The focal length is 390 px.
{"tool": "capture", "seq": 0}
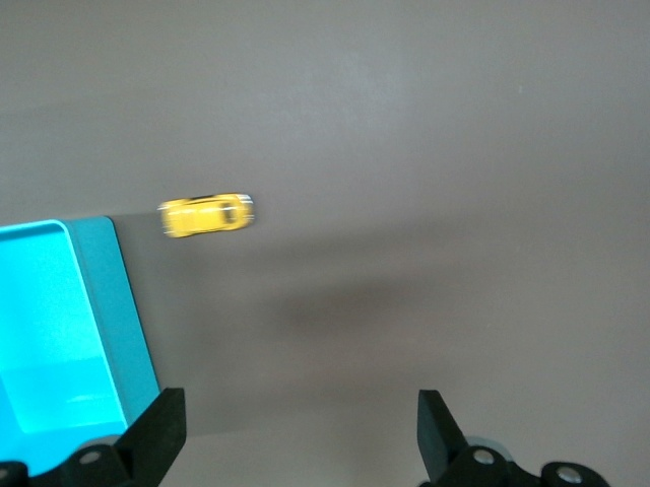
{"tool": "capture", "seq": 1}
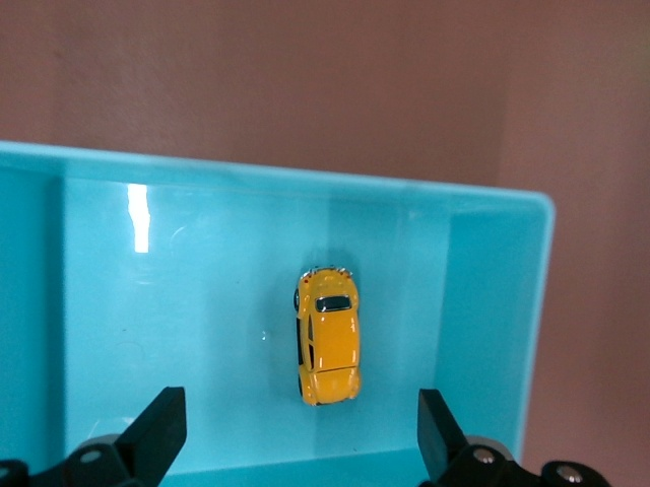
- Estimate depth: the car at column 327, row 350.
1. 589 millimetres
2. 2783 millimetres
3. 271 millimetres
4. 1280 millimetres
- 3. 271 millimetres
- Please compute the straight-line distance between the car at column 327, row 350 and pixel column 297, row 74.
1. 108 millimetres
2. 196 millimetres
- 2. 196 millimetres
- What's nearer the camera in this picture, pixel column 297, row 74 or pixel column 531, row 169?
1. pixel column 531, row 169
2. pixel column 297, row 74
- 2. pixel column 297, row 74
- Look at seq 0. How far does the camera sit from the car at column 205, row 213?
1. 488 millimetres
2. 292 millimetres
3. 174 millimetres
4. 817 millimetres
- 1. 488 millimetres
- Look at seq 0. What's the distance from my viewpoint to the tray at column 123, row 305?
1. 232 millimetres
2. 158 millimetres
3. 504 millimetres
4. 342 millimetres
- 3. 504 millimetres
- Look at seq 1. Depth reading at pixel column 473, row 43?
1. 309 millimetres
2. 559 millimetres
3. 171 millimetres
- 1. 309 millimetres
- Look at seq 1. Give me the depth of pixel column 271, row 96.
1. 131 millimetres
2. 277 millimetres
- 2. 277 millimetres
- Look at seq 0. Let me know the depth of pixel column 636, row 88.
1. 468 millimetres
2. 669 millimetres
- 1. 468 millimetres
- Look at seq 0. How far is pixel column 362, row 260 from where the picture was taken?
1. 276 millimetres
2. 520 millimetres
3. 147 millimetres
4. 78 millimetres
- 2. 520 millimetres
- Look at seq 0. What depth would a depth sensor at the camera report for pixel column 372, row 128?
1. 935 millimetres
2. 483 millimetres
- 2. 483 millimetres
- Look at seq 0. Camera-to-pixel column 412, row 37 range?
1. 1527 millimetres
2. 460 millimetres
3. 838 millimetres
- 2. 460 millimetres
